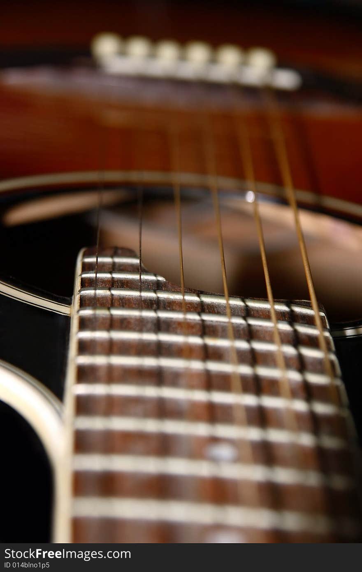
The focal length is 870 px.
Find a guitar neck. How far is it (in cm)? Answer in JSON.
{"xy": [200, 415], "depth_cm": 16.7}
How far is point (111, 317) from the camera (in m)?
0.187
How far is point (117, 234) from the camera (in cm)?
23.4
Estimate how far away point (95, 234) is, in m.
0.230
